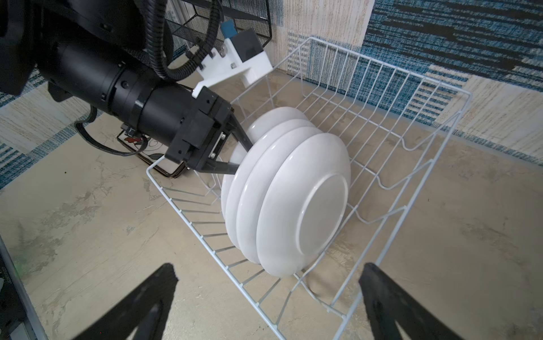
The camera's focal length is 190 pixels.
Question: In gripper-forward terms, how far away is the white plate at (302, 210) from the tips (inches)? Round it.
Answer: 4in

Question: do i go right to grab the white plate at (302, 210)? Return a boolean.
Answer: True

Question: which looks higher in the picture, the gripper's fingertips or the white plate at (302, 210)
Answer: The white plate at (302, 210)

